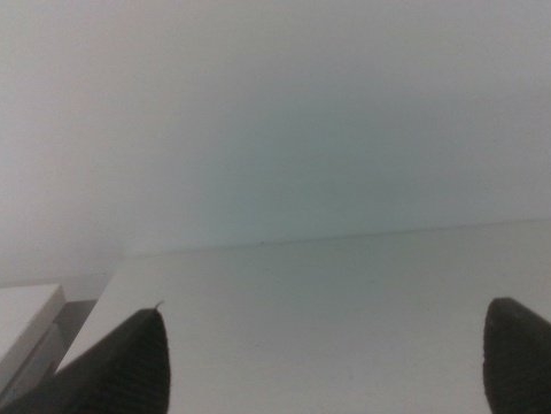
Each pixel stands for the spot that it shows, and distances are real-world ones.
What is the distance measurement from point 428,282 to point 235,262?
0.762ft

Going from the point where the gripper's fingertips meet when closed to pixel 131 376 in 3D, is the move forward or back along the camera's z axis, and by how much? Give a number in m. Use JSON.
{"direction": "back", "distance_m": 0.019}

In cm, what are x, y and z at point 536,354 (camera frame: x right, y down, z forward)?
(4.7, 2.7, 9.0)

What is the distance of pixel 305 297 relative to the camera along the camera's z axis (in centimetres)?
54.3

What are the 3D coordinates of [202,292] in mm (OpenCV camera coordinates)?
(-79, 94, 577)

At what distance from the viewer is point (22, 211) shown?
0.662 metres

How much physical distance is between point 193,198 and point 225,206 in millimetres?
40

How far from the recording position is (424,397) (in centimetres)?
38.6

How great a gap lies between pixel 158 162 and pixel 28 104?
153 millimetres

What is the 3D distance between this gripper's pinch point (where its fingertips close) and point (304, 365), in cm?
33.8

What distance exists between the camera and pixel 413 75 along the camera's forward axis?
1.939ft

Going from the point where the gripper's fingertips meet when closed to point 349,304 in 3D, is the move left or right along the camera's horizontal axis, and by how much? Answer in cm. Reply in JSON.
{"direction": "right", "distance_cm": 6.2}

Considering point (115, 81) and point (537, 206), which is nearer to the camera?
point (115, 81)

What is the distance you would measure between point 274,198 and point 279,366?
25.5 centimetres

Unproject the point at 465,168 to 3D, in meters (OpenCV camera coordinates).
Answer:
(0.237, -0.048, 0.634)

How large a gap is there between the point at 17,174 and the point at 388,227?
1.494ft

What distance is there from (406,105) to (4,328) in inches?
19.50

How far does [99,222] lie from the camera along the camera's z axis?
667 mm

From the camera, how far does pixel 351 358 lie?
0.440 metres

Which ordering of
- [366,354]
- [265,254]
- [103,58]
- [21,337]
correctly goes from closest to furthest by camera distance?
1. [366,354]
2. [21,337]
3. [103,58]
4. [265,254]

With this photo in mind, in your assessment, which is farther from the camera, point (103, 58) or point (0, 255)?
point (0, 255)

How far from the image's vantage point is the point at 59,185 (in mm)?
649

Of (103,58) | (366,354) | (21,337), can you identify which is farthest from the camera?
(103,58)

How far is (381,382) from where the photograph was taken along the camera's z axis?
1.336ft

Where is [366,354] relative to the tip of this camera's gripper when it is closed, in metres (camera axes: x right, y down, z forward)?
(0.065, 0.097, 0.323)

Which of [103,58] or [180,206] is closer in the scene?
[103,58]

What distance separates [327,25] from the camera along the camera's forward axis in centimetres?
57.2
